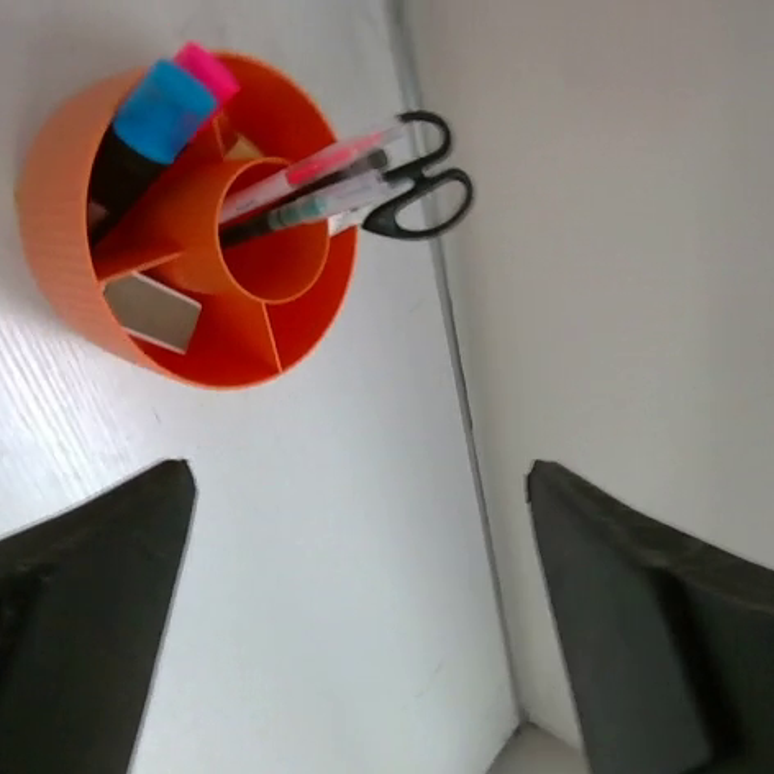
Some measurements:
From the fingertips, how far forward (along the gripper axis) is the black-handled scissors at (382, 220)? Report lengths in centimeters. 20.0 centimeters
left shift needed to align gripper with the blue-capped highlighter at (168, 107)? yep
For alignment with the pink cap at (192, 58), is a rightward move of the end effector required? nope
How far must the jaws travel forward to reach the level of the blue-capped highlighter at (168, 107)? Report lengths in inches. 6.2 inches
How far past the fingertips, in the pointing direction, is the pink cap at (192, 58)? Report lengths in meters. 0.173 meters
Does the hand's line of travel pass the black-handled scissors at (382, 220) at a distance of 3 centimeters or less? nope
